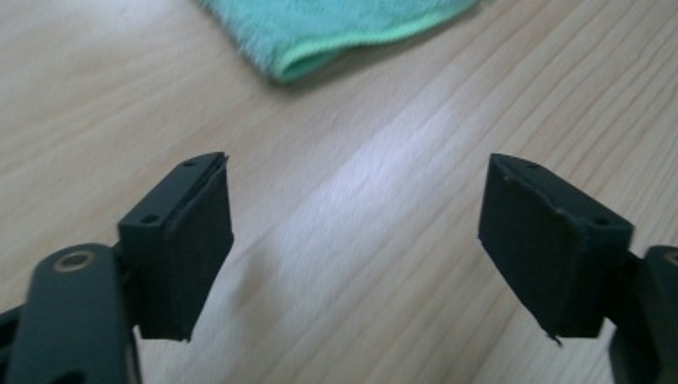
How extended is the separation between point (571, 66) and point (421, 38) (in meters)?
0.065

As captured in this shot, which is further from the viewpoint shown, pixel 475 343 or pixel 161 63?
pixel 161 63

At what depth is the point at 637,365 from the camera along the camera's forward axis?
0.064 meters

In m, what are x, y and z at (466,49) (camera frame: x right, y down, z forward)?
(0.055, -0.062, 0.166)

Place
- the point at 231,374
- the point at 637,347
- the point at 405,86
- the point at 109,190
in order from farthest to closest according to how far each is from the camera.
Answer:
the point at 405,86 > the point at 109,190 > the point at 231,374 > the point at 637,347

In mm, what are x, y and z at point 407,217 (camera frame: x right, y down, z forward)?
(24, 9, 134)

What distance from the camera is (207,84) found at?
0.504 ft

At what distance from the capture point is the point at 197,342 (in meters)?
0.116

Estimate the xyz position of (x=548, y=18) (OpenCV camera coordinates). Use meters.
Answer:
(0.096, -0.079, 0.176)

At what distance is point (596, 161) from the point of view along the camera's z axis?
0.481 ft

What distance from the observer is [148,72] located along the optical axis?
15.5cm

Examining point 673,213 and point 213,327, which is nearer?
point 213,327

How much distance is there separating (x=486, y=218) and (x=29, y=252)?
0.142 m

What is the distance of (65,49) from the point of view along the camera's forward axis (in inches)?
6.23

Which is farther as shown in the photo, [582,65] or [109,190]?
[582,65]

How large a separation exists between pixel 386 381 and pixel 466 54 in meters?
0.132

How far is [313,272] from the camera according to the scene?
0.126 metres

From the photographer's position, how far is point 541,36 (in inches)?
6.76

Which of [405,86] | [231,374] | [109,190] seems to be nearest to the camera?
[231,374]

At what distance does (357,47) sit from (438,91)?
39mm

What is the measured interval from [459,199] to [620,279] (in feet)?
0.228

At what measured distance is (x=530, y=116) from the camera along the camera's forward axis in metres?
0.154

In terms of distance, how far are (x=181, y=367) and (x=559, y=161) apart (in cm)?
14.7
